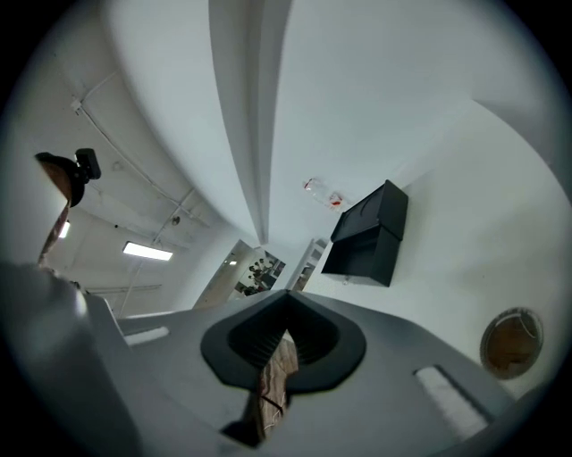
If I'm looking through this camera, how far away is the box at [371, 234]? Roughly 31 centimetres.
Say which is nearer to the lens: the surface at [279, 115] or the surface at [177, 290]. The surface at [279, 115].
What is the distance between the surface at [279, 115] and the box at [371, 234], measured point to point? Roughly 59 centimetres.
